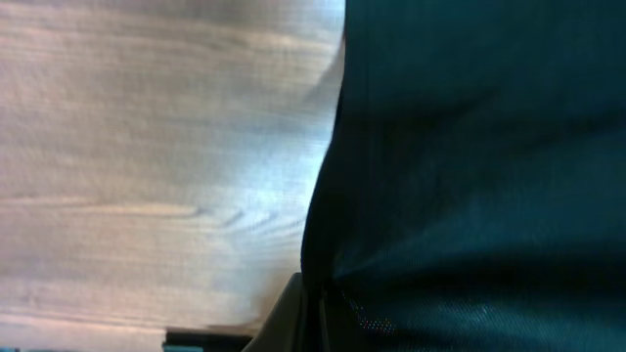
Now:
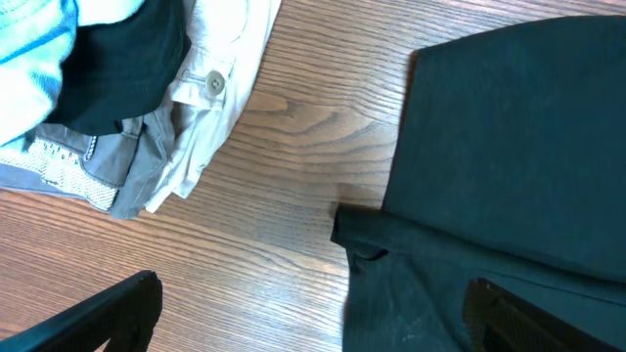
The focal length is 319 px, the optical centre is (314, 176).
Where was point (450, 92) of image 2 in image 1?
out of view
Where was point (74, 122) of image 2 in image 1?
out of view
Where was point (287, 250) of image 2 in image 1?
[234, 28]
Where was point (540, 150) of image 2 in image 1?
out of view
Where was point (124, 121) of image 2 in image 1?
out of view
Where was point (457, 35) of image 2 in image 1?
out of view
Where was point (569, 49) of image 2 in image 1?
out of view
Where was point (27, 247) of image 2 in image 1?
out of view
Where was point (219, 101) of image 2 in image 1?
out of view
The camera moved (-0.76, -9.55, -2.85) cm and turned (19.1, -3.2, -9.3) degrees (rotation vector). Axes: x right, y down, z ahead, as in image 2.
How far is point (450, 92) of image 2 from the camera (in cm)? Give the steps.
Match in image 1: out of view, so can't triangulate
Depth by eye ≈ 23.3 cm
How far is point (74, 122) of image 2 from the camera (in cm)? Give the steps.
Match in image 1: out of view, so can't triangulate
Depth by eye ≈ 17.7 cm
